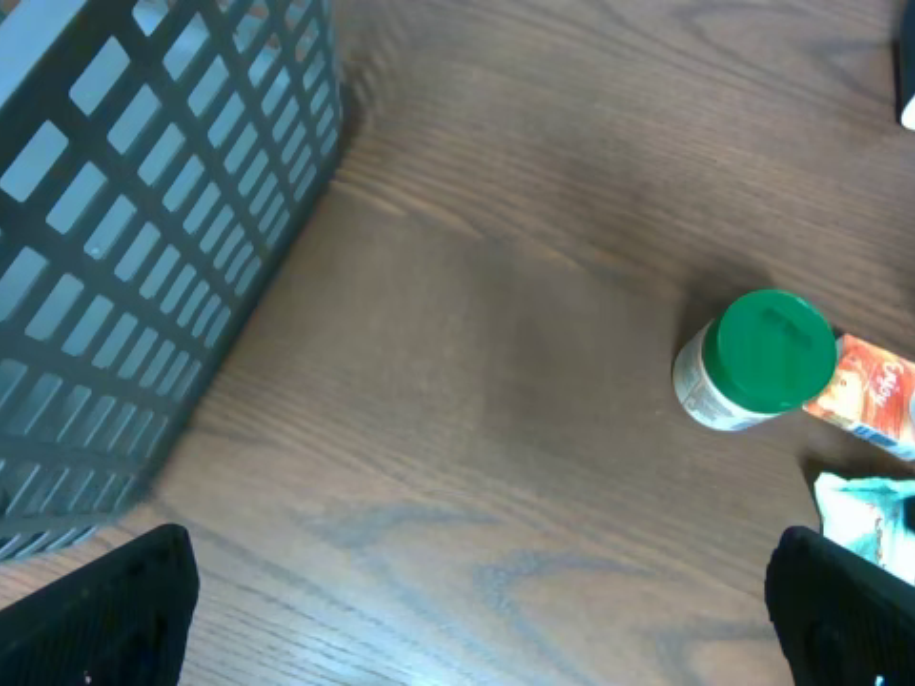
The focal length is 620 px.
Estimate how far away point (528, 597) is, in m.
0.373
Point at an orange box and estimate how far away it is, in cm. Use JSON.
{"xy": [885, 397], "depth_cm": 37.8}
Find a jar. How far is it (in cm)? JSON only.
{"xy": [753, 364], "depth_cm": 33.1}
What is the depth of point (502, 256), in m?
0.438
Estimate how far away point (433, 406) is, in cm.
40.6
